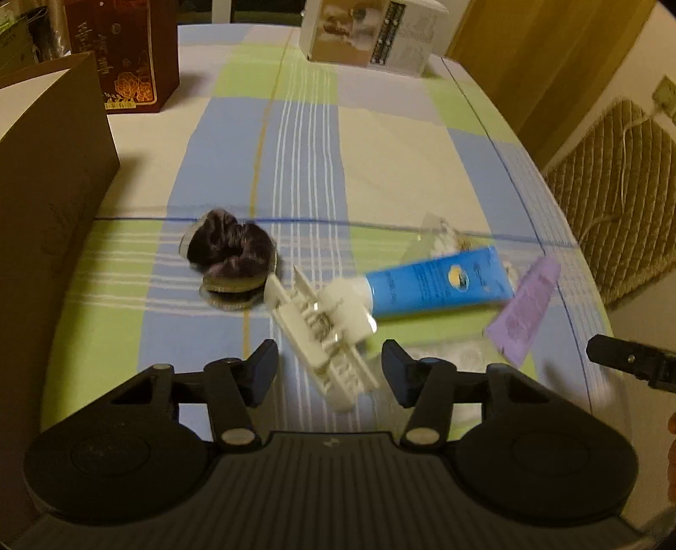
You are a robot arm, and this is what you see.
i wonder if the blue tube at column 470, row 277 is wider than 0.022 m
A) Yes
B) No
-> A)
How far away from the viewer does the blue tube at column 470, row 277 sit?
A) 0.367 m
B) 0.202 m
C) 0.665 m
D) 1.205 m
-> B)
